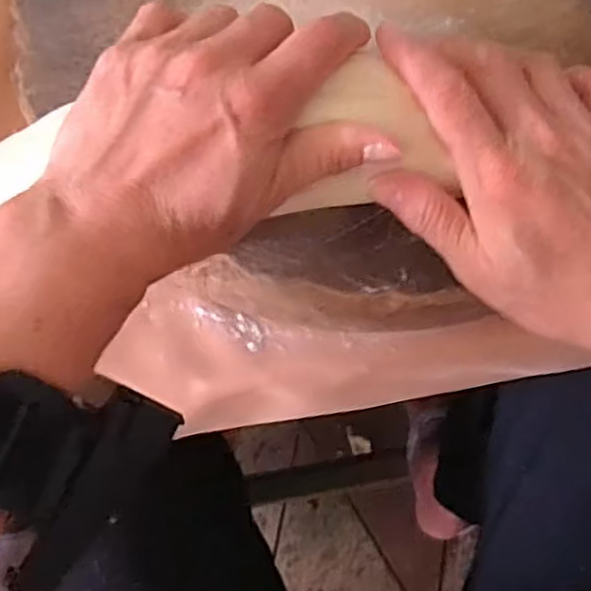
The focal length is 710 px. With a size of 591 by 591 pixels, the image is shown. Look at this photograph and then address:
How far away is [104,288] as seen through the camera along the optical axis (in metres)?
0.241

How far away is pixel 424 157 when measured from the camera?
0.269 metres

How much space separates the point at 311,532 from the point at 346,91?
0.819 meters

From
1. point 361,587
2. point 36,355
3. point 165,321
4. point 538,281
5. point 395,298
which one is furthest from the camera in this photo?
point 361,587

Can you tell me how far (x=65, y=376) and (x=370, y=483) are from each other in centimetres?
81.5

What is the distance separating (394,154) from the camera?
254 mm

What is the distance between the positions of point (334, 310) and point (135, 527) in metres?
0.214

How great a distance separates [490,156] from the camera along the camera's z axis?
0.819 ft

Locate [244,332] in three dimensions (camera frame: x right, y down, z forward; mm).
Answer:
(-22, 16, 340)

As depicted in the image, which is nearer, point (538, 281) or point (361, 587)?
point (538, 281)

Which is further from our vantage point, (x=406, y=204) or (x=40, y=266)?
(x=406, y=204)

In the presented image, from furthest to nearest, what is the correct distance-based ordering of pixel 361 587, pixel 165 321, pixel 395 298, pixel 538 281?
pixel 361 587 > pixel 165 321 > pixel 395 298 > pixel 538 281

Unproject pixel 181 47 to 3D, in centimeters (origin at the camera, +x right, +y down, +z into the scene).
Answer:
(-4.0, -8.9, 25.5)

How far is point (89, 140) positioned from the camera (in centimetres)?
25.3

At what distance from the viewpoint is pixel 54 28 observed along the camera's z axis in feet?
1.187

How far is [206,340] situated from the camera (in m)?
0.340

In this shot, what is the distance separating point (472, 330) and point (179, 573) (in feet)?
0.808

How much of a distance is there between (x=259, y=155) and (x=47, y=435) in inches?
4.40

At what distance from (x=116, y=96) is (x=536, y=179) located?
15.2 cm

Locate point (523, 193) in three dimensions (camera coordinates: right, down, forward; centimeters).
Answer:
(8.2, -3.7, 24.7)

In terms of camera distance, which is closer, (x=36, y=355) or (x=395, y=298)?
(x=36, y=355)

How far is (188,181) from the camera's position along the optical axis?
0.801 feet

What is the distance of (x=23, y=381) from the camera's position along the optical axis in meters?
0.221
